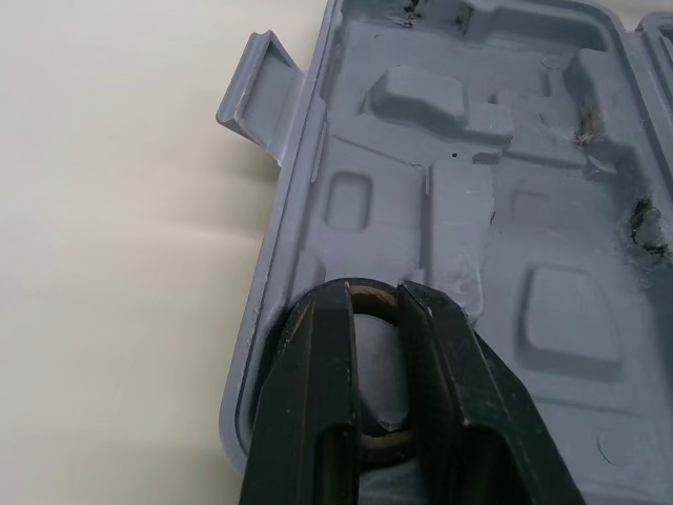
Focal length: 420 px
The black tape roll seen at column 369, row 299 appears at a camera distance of 0.100 m.
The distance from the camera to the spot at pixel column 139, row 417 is 0.104 m.
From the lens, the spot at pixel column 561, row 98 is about 0.163 m away.
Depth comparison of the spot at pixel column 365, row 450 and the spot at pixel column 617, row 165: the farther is the spot at pixel column 617, row 165.
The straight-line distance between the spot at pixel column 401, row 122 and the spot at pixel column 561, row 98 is 0.071 m.
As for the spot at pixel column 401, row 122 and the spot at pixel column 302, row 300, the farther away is the spot at pixel column 401, row 122.
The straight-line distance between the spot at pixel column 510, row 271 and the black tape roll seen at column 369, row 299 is 0.051 m.
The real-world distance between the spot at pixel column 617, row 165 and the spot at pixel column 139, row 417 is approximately 0.169 m.
